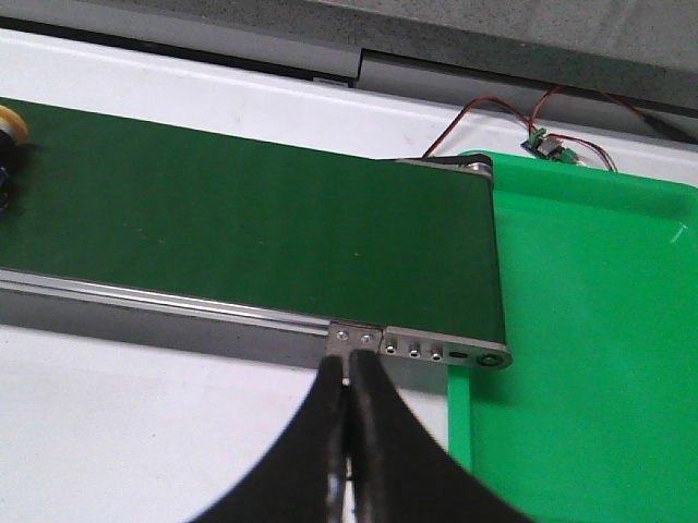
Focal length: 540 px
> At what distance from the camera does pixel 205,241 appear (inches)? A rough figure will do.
about 14 inches
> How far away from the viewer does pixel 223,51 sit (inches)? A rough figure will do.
about 23 inches
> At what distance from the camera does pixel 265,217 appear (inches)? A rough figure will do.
about 14 inches
